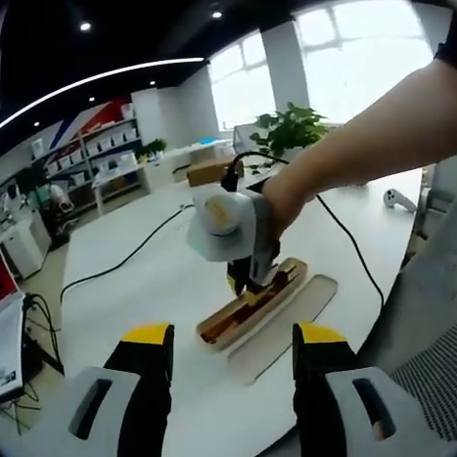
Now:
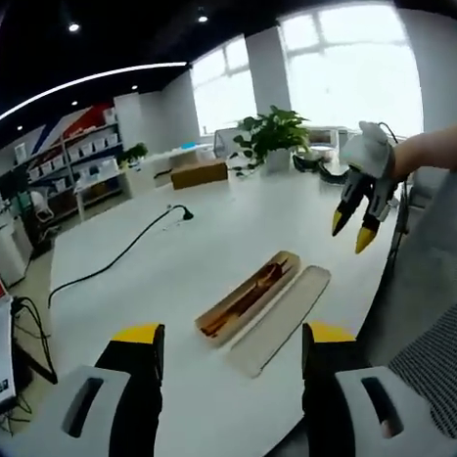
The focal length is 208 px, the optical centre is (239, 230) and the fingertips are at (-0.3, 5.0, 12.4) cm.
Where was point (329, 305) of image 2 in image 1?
[335, 315]
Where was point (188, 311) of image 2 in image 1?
[192, 315]
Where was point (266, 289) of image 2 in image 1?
[270, 297]
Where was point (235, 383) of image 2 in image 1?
[233, 388]
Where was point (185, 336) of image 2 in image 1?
[187, 341]
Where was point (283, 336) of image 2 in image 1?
[283, 346]
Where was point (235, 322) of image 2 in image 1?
[235, 329]
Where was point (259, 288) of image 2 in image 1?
[263, 296]
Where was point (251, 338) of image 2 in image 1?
[252, 345]
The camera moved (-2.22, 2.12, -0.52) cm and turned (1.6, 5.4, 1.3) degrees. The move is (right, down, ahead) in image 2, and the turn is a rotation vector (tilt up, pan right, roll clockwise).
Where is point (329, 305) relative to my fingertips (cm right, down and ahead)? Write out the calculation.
Same point in image 1: (335, 315)
Lens distortion: too large to triangulate
Depth by eye ≈ 31.2 cm
Right of the camera ≈ 15.3 cm
Down from the camera ≈ 12.9 cm
From the fingertips = (right, down, depth) − fingertips = (15.3, 12.9, 31.2) − (-0.3, 5.0, 12.4) = (15.6, 7.9, 18.8) cm
If I closed now, would that point be between the fingertips? no
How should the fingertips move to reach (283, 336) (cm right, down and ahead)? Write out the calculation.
Same point in image 1: (283, 346)
Lens distortion: too large to triangulate
Depth by eye ≈ 27.8 cm
Right of the camera ≈ 6.6 cm
Down from the camera ≈ 16.1 cm
From the fingertips = (right, down, depth) − fingertips = (6.6, 16.1, 27.8) − (-0.3, 5.0, 12.4) = (6.9, 11.1, 15.4) cm
If I closed now, would that point be between the fingertips? no
